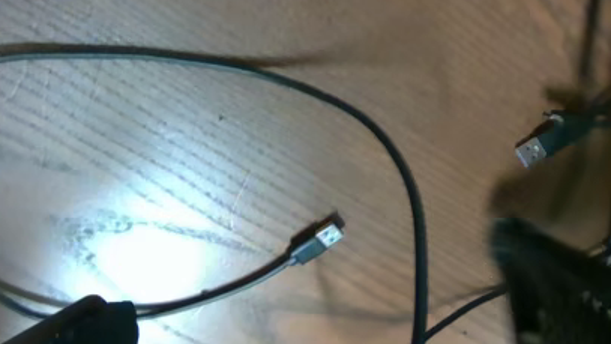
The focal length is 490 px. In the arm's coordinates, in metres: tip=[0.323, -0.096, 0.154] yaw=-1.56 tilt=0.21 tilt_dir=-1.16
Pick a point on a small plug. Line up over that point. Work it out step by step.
Small plug: at (323, 235)
Going straight down, the gripper lands at: (275, 101)
Gap right in the image ≈ 0.024 m
Gap up in the image ≈ -0.077 m
Image right, in the arm's axes = (cos(yaw), sin(yaw)) = (cos(-1.56), sin(-1.56)) = (0.011, -1.000)
Image up, in the arm's axes = (-sin(yaw), cos(yaw)) = (1.000, 0.011)
Move = gap right × image right + gap up × image up = 0.024 × (0.011, -1.000) + (-0.077) × (1.000, 0.011) = (-0.077, -0.025) m
Goal = tip + move = (0.323, -0.096) + (-0.077, -0.025) = (0.246, -0.121) m
Distance to move = √((-0.077)² + (-0.025)²) = 0.081 m
Lined up before moving (within 0.02 m)? 0.081 ≥ 0.02, so no
